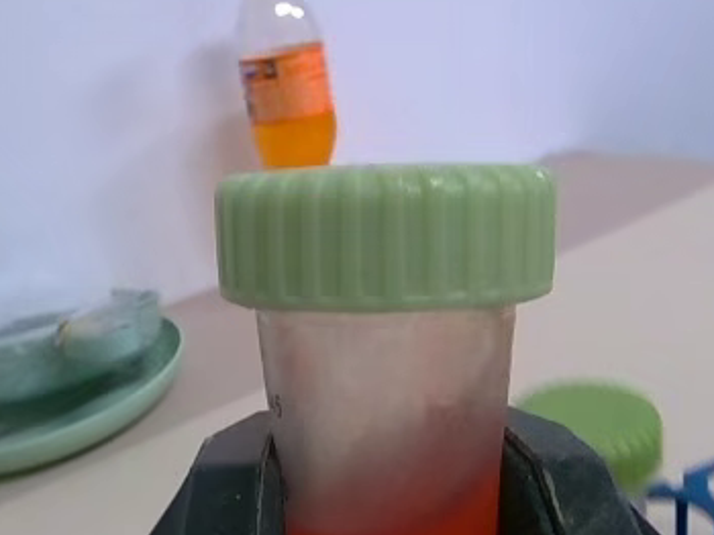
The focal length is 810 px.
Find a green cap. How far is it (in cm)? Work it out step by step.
Pixel: (423, 237)
Edges: (219, 238), (553, 238)
Apparent size = 553 - 219 = 334 px
True size ~ 3.1 cm
Distance from the camera = focal length * true size / apparent size = 810 * 3.1 / 334 = 7.5 cm
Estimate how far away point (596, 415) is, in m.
0.185
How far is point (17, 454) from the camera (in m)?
0.453
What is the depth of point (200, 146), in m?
0.637
